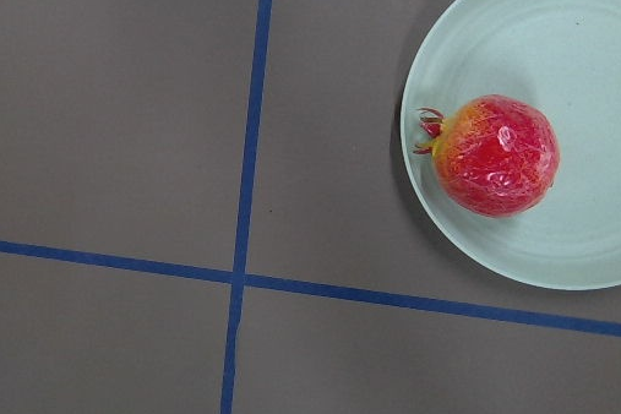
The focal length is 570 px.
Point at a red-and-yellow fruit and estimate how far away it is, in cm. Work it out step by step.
Position in the image: (496, 154)
Opposite edges: (477, 98), (500, 216)
Apparent span = sqrt((500 - 477)^2 + (216 - 98)^2) = 120 px
Real span: about 7.7 cm
Depth = focal length * real span / apparent span = 570 * 7.7 / 120 = 36.6 cm
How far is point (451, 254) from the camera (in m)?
0.43
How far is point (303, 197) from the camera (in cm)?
44.0
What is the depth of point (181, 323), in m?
0.47
